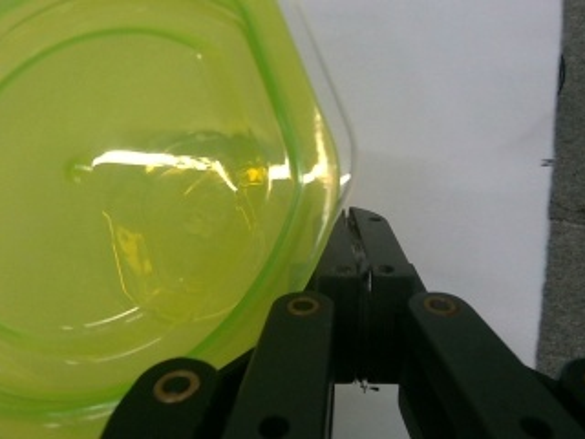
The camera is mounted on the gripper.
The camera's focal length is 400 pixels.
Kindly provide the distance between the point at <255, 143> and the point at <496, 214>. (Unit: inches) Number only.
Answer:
3.5
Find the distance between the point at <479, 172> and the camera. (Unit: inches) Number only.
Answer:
5.6
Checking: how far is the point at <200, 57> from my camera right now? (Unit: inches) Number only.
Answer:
5.8
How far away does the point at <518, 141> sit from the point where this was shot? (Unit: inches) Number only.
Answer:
5.6
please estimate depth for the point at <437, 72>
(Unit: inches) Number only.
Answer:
5.9
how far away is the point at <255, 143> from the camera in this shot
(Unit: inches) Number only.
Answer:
5.5
